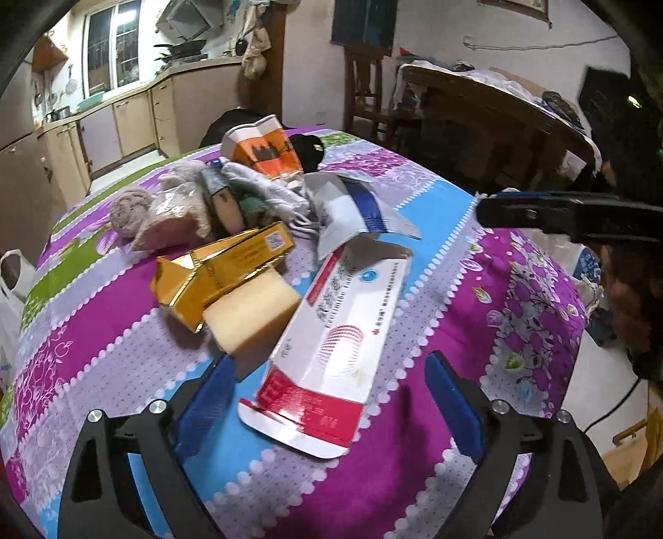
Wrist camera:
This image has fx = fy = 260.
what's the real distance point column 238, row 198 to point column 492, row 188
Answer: 150.6 cm
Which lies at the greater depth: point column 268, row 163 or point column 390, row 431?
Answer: point column 268, row 163
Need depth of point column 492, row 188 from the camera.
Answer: 119.2 cm
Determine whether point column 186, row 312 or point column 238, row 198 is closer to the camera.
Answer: point column 186, row 312
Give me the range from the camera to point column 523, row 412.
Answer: 11.2 cm
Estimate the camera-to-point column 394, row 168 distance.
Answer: 33.2 cm
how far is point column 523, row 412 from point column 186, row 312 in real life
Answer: 21.2 cm
